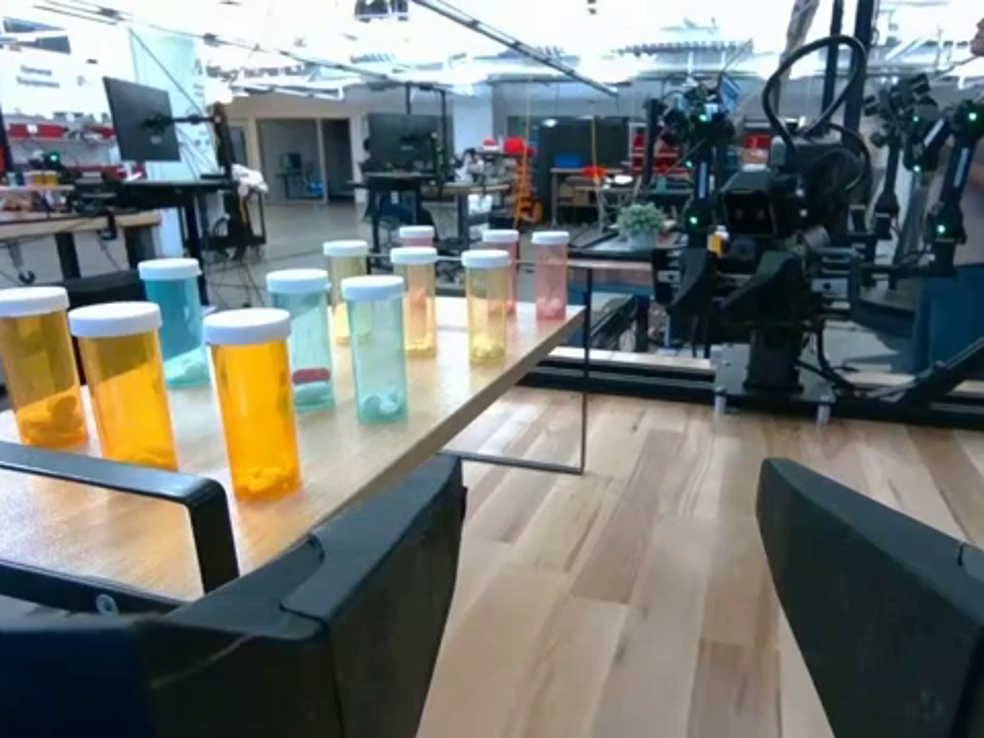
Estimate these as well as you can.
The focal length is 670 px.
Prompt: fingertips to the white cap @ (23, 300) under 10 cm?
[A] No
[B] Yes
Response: A

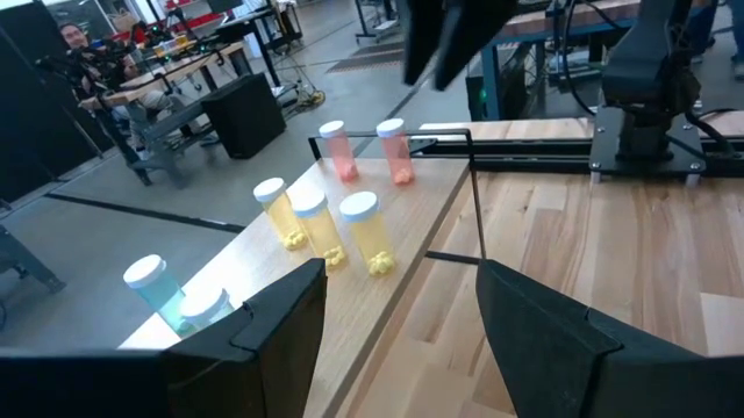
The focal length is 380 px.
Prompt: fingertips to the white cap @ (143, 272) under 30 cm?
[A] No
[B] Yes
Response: B

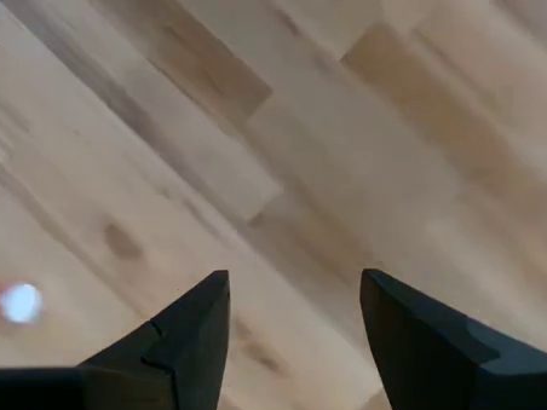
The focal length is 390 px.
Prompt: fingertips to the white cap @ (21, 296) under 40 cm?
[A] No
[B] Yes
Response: B

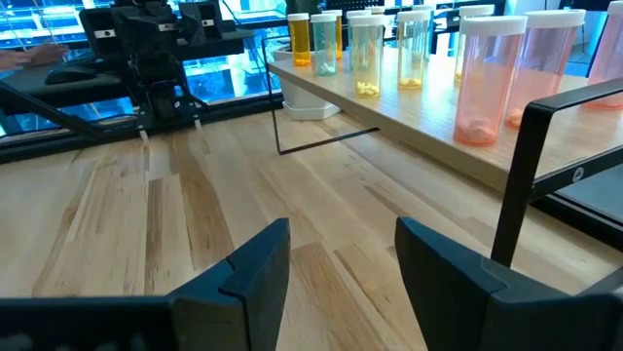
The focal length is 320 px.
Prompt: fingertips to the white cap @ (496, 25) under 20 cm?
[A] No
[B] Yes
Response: B

